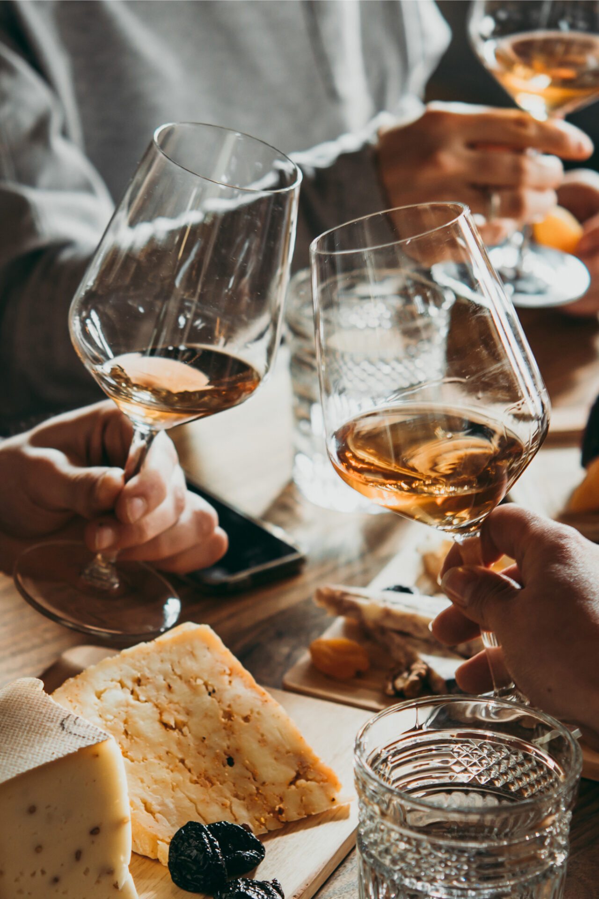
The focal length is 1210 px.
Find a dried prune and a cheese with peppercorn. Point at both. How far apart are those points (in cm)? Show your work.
Dried prune: pixel (197, 859), depth ≈ 42.7 cm
Cheese with peppercorn: pixel (199, 739), depth ≈ 48.0 cm
Gap in the image plane ≈ 3.0 cm
Depth gap = 48.0 - 42.7 = 5.3 cm
Total distance = sqrt(gap in the image plane^2 + depth gap^2) = sqrt(3.0^2 + 5.3^2) = 6.1 cm
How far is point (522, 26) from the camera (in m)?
0.770
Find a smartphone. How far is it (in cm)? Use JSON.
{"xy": [245, 551], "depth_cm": 63.7}
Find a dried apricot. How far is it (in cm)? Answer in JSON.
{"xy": [339, 657], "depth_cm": 54.7}
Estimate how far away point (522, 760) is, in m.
0.413
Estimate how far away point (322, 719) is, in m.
0.519
